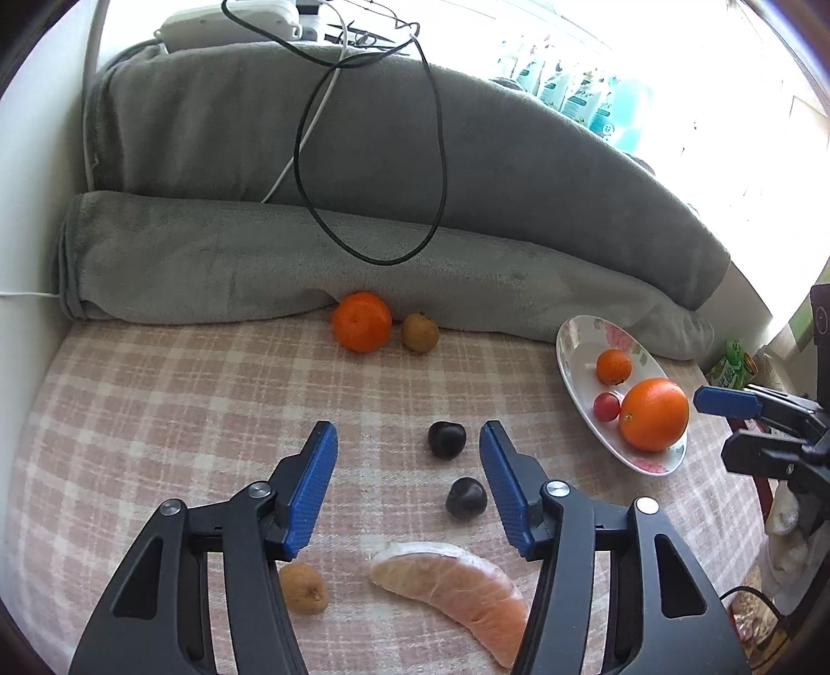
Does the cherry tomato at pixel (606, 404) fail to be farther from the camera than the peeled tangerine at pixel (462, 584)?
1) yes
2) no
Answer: 2
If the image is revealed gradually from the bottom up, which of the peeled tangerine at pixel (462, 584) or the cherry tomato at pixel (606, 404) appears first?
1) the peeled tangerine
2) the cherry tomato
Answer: 1
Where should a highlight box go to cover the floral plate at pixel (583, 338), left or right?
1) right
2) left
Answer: 1
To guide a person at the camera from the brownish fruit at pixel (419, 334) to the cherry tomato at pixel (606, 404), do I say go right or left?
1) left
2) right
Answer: 2
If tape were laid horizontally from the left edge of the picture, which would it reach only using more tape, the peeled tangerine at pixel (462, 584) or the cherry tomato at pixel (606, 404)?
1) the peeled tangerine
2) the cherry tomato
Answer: 2
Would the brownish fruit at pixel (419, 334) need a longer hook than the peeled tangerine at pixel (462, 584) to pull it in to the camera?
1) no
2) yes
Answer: 2
